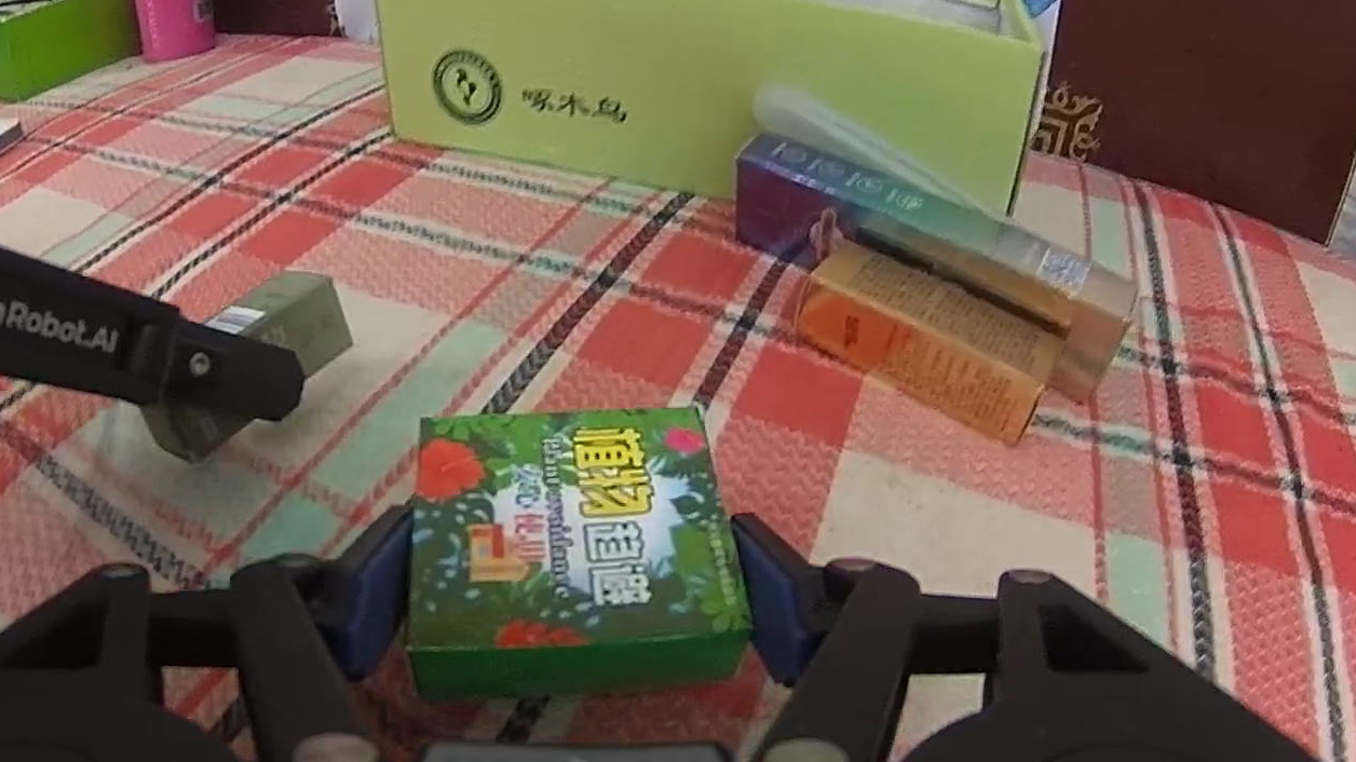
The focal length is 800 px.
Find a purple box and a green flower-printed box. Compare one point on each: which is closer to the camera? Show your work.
Purple box: at (795, 193), depth: about 26.6 cm
Green flower-printed box: at (579, 549), depth: about 12.5 cm
Comparison: 12.5 < 26.6
Closer: green flower-printed box
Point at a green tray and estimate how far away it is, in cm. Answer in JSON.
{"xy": [28, 37], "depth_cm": 48.3}
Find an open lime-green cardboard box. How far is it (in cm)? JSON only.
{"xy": [697, 107], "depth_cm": 29.9}
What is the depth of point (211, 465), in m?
0.202
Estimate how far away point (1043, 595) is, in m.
0.080
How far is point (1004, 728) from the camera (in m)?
0.055
